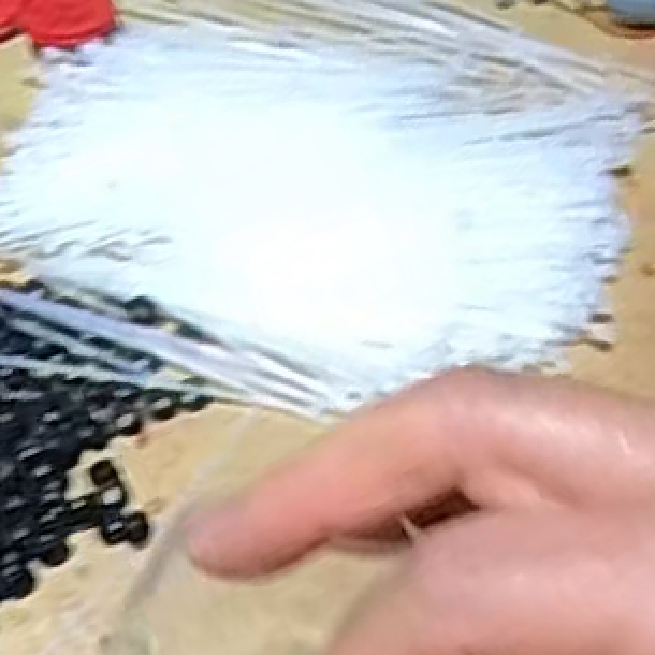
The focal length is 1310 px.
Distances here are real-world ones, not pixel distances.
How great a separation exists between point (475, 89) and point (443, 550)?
27.6 centimetres

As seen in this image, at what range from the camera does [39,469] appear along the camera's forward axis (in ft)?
1.171

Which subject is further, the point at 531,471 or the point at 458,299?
the point at 458,299

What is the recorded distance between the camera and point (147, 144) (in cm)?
41.0

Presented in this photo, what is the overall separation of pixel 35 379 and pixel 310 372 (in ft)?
0.256

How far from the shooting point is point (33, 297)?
1.264ft

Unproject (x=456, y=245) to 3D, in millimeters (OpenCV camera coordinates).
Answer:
(39, -25, 393)

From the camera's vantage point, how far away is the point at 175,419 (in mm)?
373

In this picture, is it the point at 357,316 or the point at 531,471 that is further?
the point at 357,316

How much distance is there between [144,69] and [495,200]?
4.87 inches

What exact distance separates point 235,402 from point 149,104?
10.7 cm

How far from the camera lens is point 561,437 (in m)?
0.196

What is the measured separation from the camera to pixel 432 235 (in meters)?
0.394

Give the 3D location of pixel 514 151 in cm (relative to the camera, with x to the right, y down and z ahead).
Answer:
(6.0, -5.7, 41.9)

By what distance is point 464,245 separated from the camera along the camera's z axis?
1.290ft

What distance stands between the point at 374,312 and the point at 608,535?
201 millimetres

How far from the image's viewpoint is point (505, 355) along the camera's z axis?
1.249 ft

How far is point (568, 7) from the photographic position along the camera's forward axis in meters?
0.469

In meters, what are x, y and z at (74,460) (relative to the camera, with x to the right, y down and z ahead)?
(-0.070, 0.036, 0.363)

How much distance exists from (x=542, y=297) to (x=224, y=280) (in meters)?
0.094
